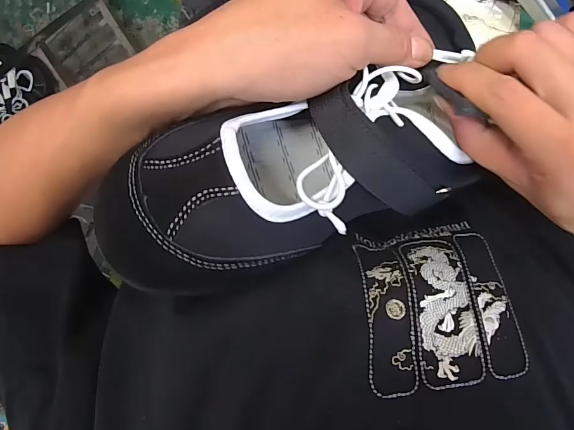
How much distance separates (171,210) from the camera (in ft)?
0.474

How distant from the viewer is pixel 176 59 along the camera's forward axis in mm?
151

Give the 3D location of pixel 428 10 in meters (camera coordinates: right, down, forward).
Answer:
(0.136, -0.205, 0.335)

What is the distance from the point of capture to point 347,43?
0.148m

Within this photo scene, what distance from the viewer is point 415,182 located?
0.171 m

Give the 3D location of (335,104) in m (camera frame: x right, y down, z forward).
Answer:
(0.021, -0.048, 0.166)

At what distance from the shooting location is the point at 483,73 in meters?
0.149

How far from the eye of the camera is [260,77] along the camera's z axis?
0.148 meters

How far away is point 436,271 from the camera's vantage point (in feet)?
0.586

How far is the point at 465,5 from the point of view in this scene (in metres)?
0.638

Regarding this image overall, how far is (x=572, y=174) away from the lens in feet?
0.405
